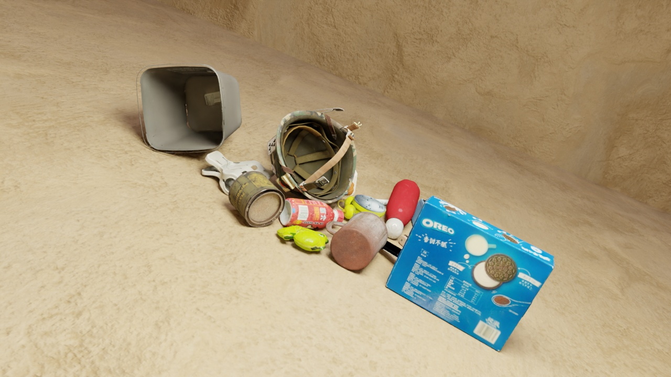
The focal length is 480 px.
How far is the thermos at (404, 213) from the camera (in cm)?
121.2
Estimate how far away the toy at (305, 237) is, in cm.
94.9
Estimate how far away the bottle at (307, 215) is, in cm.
102.5
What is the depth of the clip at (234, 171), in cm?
108.1
